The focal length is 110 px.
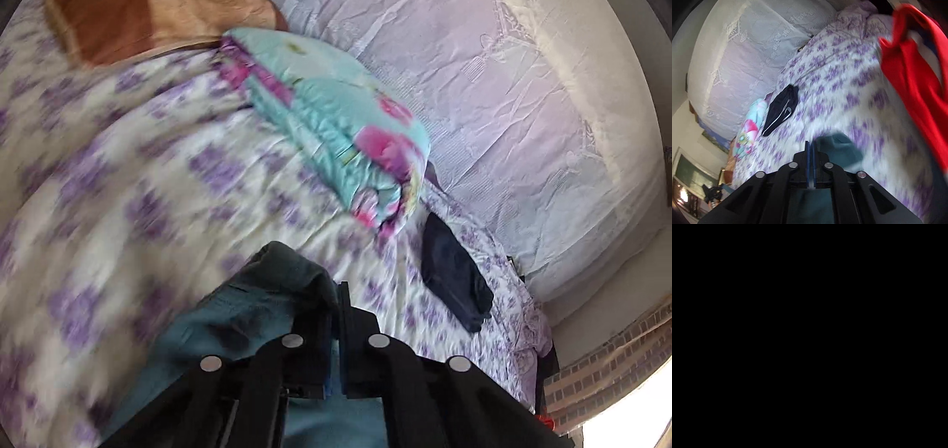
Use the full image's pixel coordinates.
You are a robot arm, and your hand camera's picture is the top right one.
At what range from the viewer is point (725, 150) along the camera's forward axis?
1.42 metres

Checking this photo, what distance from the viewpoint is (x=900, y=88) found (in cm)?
8.9

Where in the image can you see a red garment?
(913, 77)

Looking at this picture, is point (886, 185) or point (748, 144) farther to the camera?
point (748, 144)

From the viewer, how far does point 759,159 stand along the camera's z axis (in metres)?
0.43

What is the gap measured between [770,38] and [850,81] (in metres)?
0.54

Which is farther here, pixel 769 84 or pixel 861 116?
pixel 769 84

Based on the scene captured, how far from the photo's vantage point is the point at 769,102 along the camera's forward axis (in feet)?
2.69

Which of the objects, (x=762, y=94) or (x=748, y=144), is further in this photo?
(x=762, y=94)

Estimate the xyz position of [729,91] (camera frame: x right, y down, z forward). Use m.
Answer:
(-0.712, -0.229, 0.707)

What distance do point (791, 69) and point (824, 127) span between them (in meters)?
0.45

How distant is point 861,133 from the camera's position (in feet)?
0.53

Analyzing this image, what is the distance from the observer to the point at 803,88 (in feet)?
1.56

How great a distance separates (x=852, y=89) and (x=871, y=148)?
155mm

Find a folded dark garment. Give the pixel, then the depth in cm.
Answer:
[780,110], 43.4 cm

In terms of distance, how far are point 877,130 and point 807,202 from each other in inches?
6.63

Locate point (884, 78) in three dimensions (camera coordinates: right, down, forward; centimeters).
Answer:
(15.5, -8.3, 17.3)

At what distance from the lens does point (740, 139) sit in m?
0.54

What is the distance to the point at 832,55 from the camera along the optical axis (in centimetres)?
40.5
